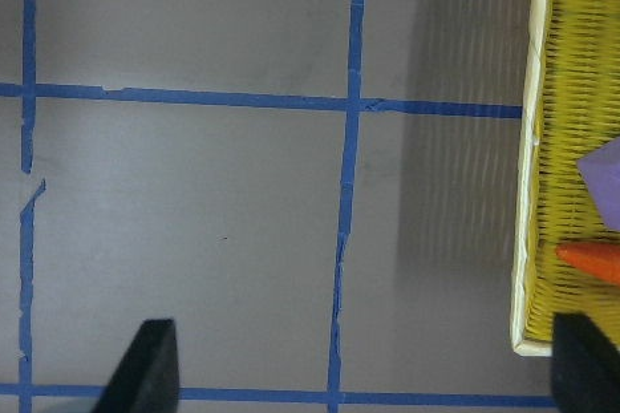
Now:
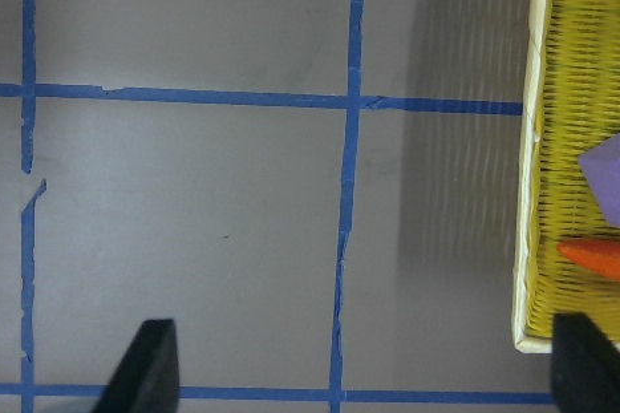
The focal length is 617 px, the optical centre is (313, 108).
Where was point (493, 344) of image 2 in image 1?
[491, 347]
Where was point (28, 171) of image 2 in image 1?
[28, 172]
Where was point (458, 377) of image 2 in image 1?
[456, 380]
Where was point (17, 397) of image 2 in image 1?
[15, 397]
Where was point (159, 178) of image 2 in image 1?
[159, 179]
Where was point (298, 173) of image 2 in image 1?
[297, 175]
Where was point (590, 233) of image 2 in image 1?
[588, 236]
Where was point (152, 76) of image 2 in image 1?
[152, 77]
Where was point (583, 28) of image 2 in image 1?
[583, 32]
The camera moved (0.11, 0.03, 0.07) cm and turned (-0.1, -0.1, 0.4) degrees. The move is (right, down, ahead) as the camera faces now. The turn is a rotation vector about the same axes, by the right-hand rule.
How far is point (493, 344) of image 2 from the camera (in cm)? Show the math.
Same point in image 1: (491, 347)
Lens distortion: small
Corrected for the turn = (491, 347) rotated by (0.1, 0.1, -0.4) degrees = (494, 345)
Disparity in x = 494 - 493 = 1 px, too small to triangulate
Depth ≈ 49.1 cm
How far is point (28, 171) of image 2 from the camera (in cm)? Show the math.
Same point in image 1: (28, 172)
Lens distortion: small
Corrected for the turn = (28, 172) rotated by (0.1, 0.1, -0.4) degrees = (30, 173)
Disparity in x = 30 - 28 = 2 px, too small to triangulate
Depth ≈ 46.3 cm
